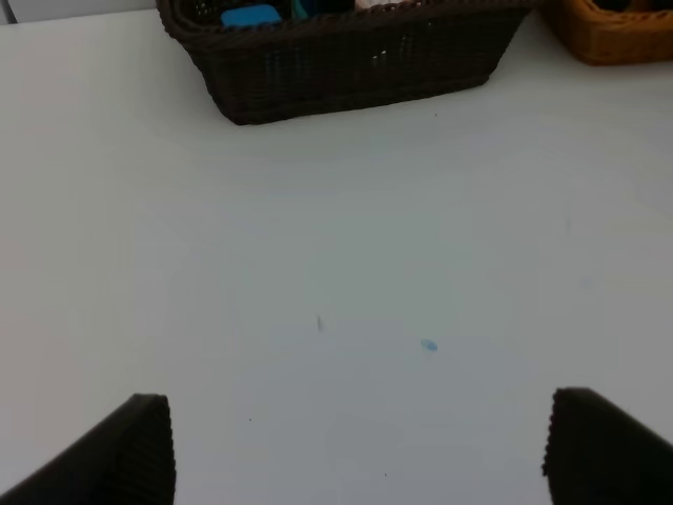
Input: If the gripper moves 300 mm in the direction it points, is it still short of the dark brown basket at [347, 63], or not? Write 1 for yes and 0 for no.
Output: 1
